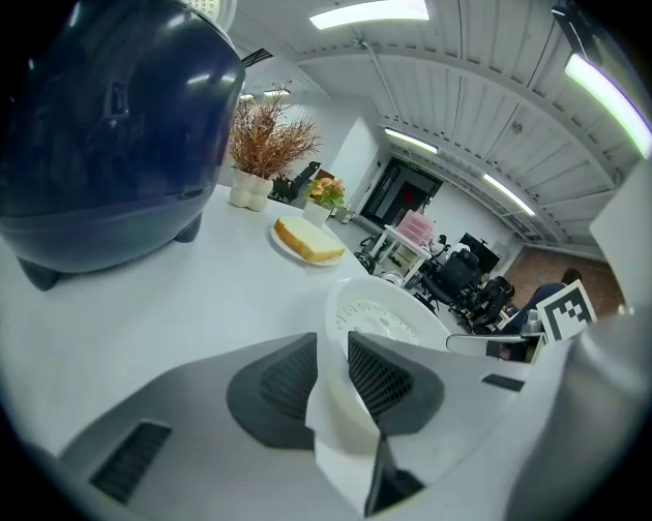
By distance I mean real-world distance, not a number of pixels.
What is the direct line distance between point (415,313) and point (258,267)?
Straight line: 254 millimeters.
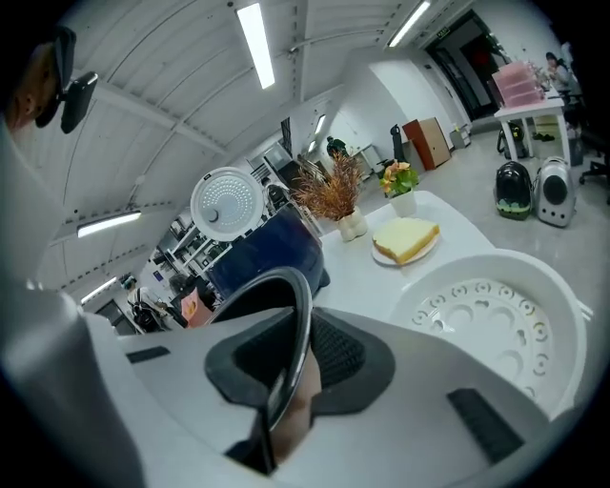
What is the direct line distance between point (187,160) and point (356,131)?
Straight line: 4128 millimeters.
